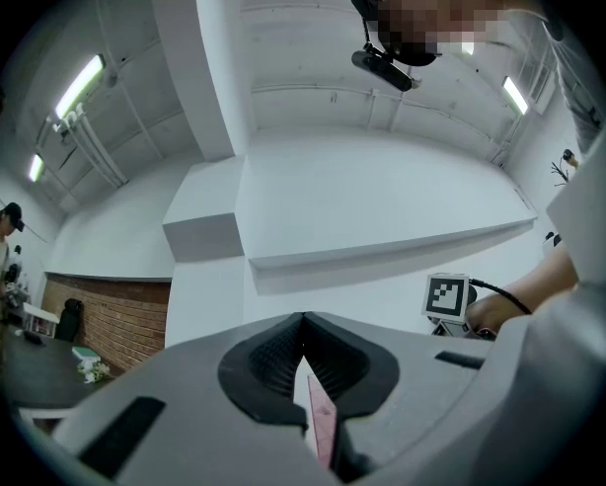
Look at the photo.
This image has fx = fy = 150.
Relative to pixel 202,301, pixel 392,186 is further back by 414 mm.
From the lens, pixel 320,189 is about 949 mm away.
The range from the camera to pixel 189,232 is 616 mm.
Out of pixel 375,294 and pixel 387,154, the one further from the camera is pixel 387,154.
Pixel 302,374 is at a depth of 592 mm.
